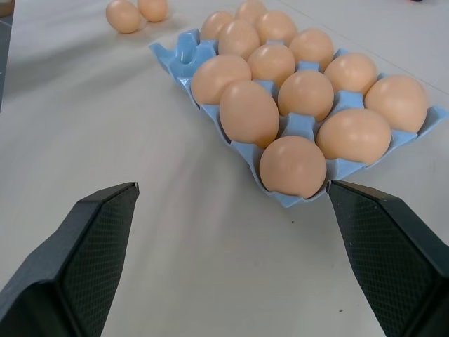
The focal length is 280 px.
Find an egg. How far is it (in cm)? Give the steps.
Position in the image: (292, 166)
Endpoints: (261, 158), (325, 172)
Span in the image = √((325 − 261)² + (172 − 158)²) = 66 px
Real span ≈ 3.9 cm
Distance = focal length × real span ÷ span in the image = 280 × 3.9 ÷ 66 = 16.5 cm
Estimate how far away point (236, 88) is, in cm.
19.8
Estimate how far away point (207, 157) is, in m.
0.228
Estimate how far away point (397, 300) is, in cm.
6.5
